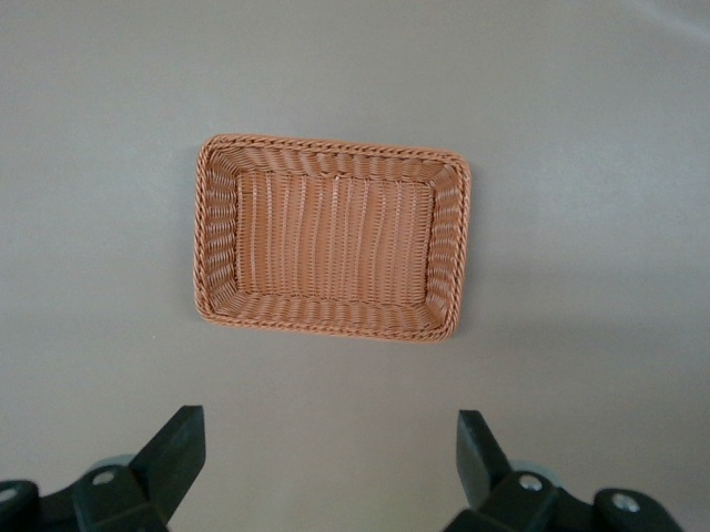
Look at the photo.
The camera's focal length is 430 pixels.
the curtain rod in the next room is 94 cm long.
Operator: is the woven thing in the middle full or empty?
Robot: it's empty, with nothing inside.
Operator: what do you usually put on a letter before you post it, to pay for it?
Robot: a stamp
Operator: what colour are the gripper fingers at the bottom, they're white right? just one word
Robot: black
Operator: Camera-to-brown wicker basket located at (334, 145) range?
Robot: Approx. 53.8 cm
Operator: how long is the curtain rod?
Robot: 94 cm
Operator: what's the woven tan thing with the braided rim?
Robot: a wicker basket
